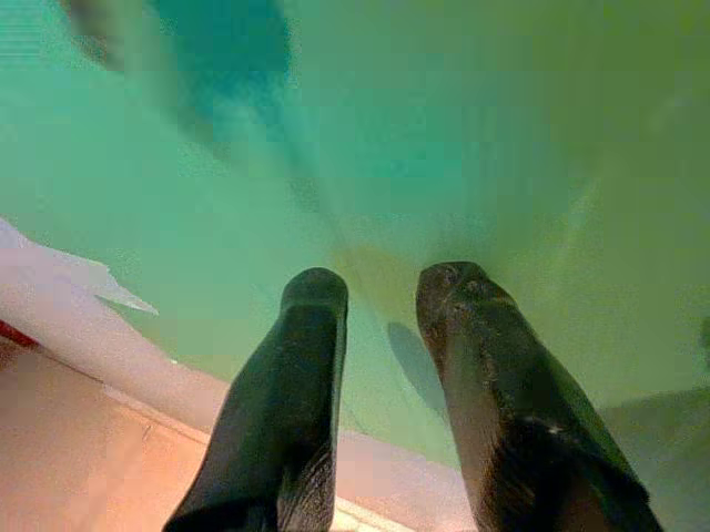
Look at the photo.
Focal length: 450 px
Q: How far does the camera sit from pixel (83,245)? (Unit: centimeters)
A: Approx. 20.1 centimeters
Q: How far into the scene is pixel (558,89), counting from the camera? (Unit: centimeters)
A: Approx. 6.7 centimeters
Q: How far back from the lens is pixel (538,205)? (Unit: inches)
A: Approx. 3.3 inches
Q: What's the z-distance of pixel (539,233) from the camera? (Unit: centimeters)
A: Approx. 8.7 centimeters
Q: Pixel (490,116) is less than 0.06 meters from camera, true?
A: Nope
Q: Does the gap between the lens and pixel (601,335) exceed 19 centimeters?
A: Nope
